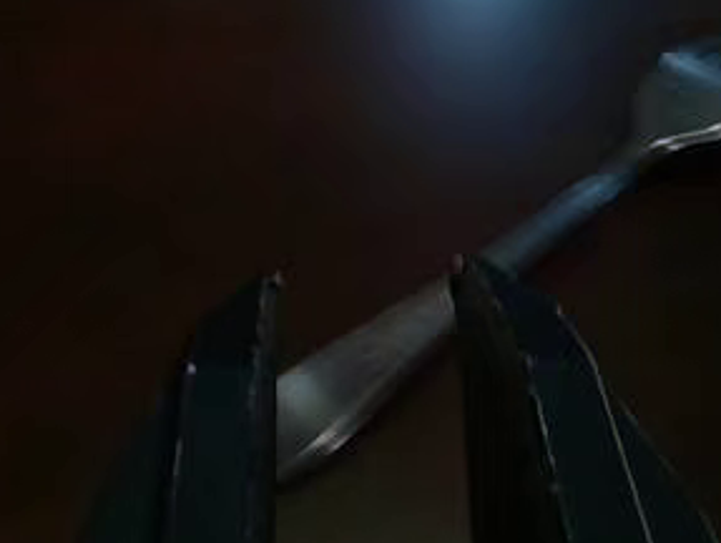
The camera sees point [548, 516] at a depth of 7.6 cm.
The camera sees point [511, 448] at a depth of 8.5 cm.
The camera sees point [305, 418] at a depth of 17.4 cm.
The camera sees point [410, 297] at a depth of 19.1 cm.
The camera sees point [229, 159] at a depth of 22.1 cm.
